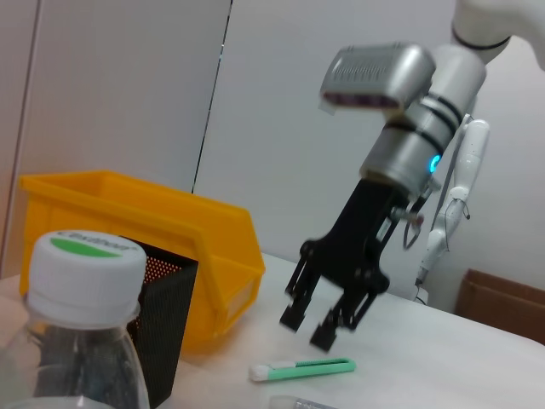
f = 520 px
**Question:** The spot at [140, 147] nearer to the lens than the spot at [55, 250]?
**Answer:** no

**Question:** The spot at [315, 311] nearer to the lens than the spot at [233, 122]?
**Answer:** yes

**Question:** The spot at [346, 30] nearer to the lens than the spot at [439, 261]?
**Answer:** yes

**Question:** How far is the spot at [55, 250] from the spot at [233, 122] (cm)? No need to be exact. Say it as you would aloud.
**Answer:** seventy-six centimetres

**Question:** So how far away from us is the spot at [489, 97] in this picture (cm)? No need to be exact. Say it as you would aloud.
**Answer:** two hundred fifty-one centimetres

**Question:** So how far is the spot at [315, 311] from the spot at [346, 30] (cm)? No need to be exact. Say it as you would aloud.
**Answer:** forty-four centimetres

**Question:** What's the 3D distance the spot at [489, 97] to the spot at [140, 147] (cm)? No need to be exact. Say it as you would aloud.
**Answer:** two hundred twenty-two centimetres

